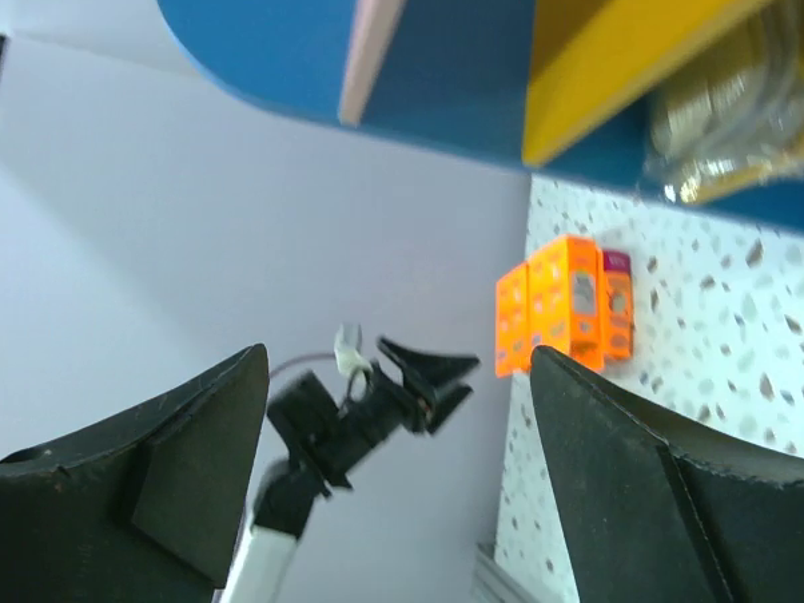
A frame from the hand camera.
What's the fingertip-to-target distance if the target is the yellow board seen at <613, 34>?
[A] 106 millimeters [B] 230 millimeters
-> B
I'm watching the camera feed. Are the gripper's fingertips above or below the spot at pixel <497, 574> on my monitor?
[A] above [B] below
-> A
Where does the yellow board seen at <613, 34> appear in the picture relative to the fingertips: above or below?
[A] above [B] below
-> A
